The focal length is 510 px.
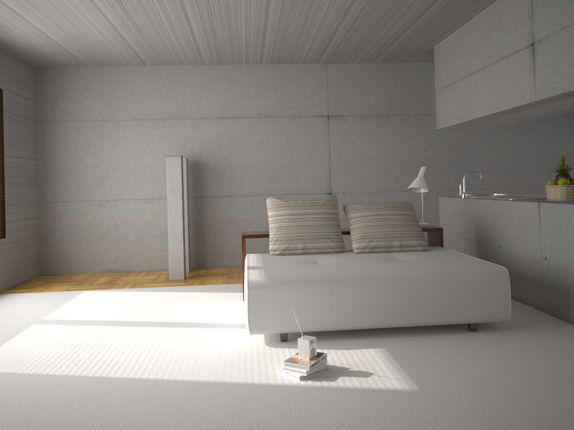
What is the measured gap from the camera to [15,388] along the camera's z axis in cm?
336

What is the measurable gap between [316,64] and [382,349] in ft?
17.2

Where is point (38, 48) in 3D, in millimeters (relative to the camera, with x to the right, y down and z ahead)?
(-3279, -2197, 6619)

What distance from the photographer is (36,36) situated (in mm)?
6111

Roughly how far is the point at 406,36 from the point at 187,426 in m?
5.51

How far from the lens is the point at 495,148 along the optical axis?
8.24 meters

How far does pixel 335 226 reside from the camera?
5.46 meters

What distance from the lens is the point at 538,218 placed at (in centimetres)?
482

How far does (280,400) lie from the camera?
10.0ft

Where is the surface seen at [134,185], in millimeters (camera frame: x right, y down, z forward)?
(-2334, -459, 7818)

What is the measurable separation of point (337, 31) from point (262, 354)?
417 cm

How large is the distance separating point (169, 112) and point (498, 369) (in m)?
5.99

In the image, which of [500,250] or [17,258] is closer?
[500,250]

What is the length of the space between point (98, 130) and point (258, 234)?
365cm

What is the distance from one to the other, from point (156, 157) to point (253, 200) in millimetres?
1616

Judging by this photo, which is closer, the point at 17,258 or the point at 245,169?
the point at 17,258

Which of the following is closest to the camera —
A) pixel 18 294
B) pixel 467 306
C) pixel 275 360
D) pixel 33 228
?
pixel 275 360

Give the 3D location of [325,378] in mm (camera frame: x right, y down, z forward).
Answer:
(247, 1044, 3368)

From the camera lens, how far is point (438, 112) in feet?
23.4

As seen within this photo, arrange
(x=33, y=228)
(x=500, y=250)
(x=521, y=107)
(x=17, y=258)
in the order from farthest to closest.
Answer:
1. (x=33, y=228)
2. (x=17, y=258)
3. (x=500, y=250)
4. (x=521, y=107)

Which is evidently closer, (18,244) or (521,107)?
(521,107)

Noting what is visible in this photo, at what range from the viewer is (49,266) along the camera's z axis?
25.6ft

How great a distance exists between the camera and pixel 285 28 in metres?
6.07
